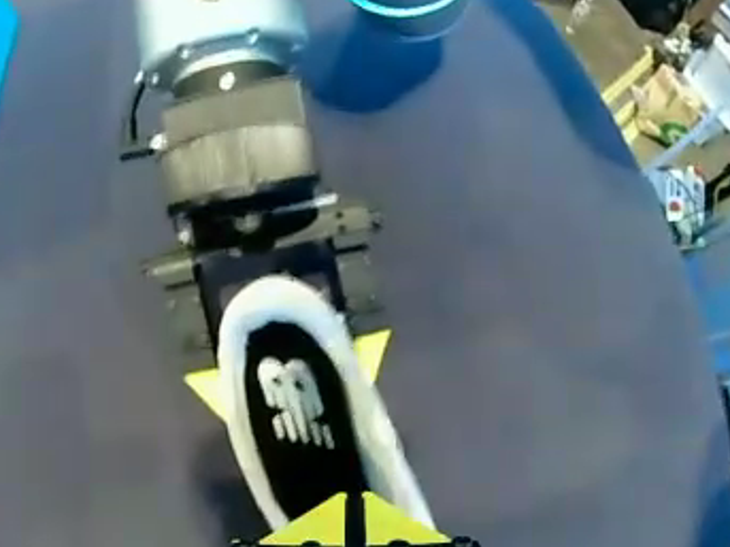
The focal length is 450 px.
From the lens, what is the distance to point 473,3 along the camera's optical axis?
0.451 meters

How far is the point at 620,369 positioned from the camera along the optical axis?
32.6 centimetres

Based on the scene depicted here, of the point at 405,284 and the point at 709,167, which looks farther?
the point at 709,167

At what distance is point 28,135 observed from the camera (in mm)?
334

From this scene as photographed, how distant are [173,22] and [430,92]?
0.259 meters

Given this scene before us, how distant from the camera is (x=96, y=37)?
1.253 feet

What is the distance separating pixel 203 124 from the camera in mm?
180

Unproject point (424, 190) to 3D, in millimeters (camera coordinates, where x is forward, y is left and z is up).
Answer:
(354, -47, 67)

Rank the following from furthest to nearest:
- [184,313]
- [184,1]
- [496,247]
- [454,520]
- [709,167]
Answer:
[709,167]
[496,247]
[454,520]
[184,313]
[184,1]

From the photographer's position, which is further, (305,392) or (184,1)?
(305,392)

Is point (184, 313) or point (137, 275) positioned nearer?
point (184, 313)

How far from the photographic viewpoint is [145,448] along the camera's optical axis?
26.5cm

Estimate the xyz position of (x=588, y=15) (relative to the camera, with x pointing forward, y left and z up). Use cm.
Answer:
(172.0, -106.3, 127.2)

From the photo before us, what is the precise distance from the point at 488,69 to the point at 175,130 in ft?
1.127

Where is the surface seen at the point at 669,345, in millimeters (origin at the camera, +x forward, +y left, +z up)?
(339, -278, -58)

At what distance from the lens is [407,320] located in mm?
317

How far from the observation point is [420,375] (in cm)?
30.5

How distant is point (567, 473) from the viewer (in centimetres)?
29.3

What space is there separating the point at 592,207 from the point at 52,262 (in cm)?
46.6

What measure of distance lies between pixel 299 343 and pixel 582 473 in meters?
0.239

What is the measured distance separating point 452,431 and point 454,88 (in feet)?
0.996

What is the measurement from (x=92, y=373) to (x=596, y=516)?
15.79 inches

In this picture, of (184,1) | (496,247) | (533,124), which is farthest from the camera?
(533,124)
